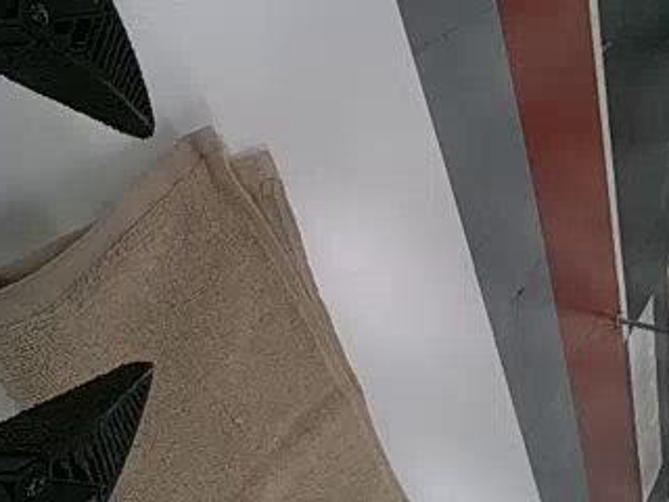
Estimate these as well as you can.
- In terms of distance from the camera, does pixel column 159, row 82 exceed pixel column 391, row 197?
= No.
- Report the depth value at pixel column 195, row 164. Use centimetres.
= 24.9
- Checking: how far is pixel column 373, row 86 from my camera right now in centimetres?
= 32.7
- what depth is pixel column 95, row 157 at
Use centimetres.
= 22.0
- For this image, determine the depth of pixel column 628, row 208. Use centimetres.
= 297.0
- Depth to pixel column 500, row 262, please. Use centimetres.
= 203.8
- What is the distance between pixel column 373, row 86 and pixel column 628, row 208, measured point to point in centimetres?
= 326.5
